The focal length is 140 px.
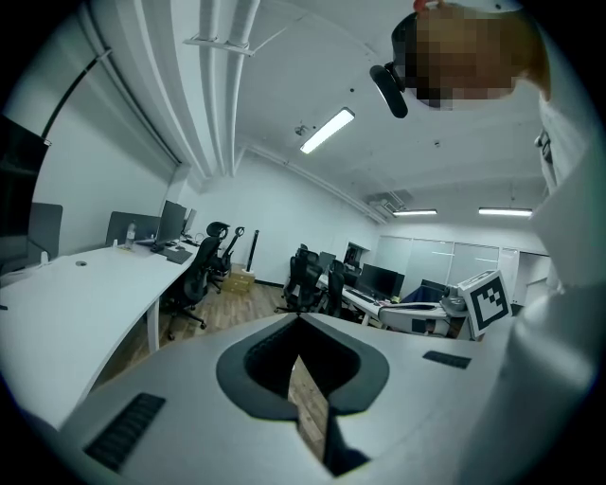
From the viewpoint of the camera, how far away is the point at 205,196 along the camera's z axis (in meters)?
2.492

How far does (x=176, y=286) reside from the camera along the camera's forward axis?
982 millimetres

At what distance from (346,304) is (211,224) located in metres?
2.238

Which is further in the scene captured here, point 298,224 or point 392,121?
point 298,224

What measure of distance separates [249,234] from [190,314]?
2.028 metres

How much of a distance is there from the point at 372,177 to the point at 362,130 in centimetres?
163.4

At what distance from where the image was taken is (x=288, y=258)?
11.321 feet

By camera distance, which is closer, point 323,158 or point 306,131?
point 306,131

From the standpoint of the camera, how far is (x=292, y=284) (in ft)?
6.701

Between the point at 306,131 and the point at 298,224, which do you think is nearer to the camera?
the point at 306,131

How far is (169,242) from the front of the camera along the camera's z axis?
4.143 feet

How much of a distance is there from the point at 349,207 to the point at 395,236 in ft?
5.944

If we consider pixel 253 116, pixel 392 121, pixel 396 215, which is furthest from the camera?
pixel 396 215

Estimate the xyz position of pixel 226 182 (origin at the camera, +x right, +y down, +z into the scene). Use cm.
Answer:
(-153.5, -125.5, 264.4)

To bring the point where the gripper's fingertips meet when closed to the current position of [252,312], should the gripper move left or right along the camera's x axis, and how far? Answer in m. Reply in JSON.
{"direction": "left", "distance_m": 0.739}

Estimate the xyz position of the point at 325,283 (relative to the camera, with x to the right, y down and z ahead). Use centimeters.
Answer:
(38.0, 63.8, 213.7)

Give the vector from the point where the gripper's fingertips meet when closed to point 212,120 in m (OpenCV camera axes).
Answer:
(-0.819, -1.178, 0.835)

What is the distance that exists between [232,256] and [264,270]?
80.2 centimetres

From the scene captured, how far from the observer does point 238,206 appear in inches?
110.72

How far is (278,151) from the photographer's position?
2.795 meters

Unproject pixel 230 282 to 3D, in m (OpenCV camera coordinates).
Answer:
(-1.241, 0.714, 2.330)

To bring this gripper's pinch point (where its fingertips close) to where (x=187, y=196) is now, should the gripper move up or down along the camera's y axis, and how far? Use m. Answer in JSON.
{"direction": "up", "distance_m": 0.792}

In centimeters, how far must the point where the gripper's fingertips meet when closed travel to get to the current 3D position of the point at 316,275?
181.5

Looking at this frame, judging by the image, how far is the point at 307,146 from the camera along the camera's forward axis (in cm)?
215.7

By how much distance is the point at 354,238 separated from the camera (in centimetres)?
435.5

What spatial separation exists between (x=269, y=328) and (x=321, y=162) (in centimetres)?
380.5

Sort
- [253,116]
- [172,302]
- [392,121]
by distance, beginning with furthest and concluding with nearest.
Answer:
[253,116] → [392,121] → [172,302]
